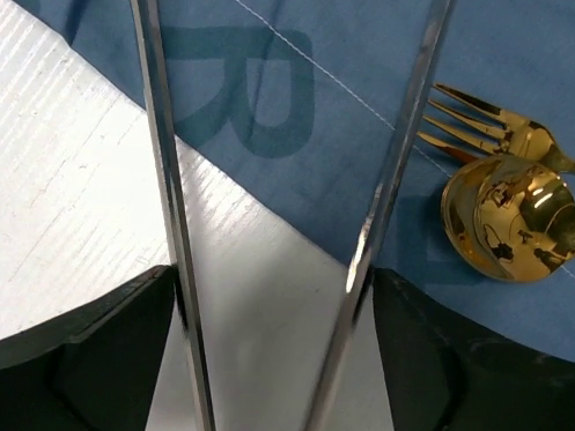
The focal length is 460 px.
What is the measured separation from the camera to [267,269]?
16.7 cm

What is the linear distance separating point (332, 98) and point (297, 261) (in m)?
0.06

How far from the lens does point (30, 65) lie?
16.2cm

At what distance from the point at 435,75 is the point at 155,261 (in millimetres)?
122

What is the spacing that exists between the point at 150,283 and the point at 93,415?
43 millimetres

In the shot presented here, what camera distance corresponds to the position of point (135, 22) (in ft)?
0.51

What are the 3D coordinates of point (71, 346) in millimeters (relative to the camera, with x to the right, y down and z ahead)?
(-40, 24, 83)

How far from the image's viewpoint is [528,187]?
0.14 metres

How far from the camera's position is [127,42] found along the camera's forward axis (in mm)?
158

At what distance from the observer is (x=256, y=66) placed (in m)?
0.16

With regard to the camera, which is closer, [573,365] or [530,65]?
[573,365]

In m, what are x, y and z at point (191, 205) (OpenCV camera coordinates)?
(-0.035, -0.004, 0.165)

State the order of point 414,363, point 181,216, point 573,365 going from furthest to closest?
point 181,216
point 414,363
point 573,365

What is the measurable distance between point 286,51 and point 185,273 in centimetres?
8.7

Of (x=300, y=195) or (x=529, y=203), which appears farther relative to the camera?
(x=300, y=195)

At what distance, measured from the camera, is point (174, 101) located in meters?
0.16

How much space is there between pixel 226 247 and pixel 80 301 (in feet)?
0.19

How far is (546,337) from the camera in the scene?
0.17m

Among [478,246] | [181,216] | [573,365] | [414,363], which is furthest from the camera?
[181,216]

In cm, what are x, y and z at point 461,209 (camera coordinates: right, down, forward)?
(5.4, -0.2, 14.0)

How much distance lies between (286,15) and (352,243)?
0.08 m

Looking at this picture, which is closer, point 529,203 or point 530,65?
point 529,203

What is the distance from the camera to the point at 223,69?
160 millimetres
